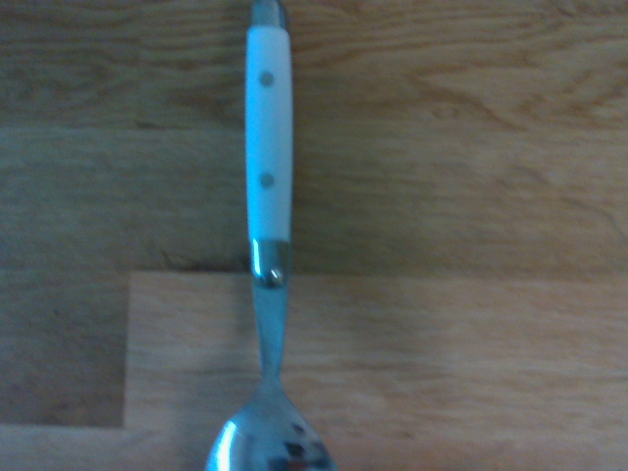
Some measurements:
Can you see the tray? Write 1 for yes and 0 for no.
0
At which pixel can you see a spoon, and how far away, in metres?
(270,147), 0.195 m
